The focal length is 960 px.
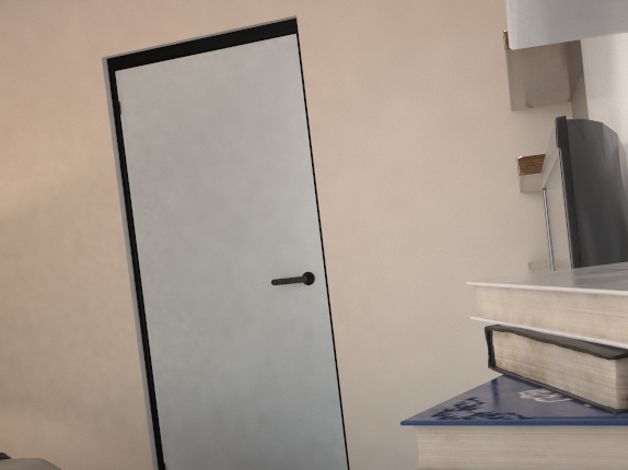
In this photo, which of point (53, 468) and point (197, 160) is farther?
point (197, 160)

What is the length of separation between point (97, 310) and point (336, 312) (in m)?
1.22

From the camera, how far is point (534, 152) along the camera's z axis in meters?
3.81

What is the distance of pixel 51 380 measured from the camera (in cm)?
474

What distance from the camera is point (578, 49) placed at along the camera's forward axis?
2629mm

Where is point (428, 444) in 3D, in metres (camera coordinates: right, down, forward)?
(0.05, 0.09, 0.40)

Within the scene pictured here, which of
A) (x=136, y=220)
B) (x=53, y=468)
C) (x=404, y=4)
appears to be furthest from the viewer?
(x=136, y=220)

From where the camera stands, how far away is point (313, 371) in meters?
4.26

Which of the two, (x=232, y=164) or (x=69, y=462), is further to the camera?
(x=69, y=462)

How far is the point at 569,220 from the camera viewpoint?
100 cm

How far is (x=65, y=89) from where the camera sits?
4646mm

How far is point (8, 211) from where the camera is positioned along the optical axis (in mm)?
4798

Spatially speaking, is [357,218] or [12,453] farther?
[12,453]

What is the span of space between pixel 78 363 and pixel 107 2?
67.5 inches

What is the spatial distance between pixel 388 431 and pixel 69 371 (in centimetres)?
165

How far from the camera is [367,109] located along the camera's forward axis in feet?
13.4

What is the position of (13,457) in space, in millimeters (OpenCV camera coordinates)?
(-1520, 1127, 4842)

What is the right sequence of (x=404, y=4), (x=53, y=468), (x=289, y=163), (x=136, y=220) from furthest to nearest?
(x=136, y=220) > (x=289, y=163) > (x=404, y=4) > (x=53, y=468)

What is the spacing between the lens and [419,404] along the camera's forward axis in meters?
4.02

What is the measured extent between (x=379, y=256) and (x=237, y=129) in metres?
0.88

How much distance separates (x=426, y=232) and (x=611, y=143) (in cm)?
295

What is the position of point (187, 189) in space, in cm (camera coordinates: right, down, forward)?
(-58, -21, 447)

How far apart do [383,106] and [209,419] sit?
165cm
